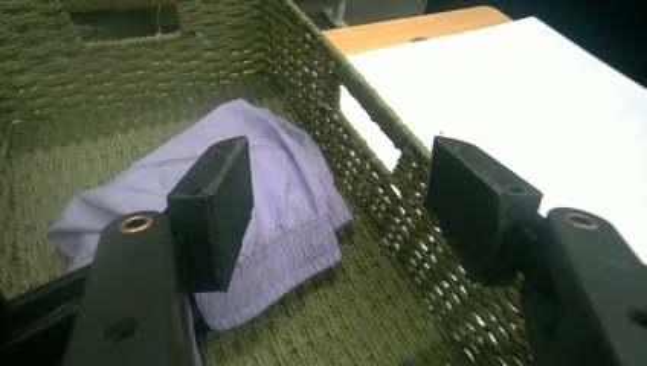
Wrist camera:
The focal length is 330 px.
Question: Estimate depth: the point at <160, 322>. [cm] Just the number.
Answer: 5

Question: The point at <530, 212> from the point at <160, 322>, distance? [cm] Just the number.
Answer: 8

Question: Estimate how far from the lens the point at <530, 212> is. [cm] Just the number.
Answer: 8

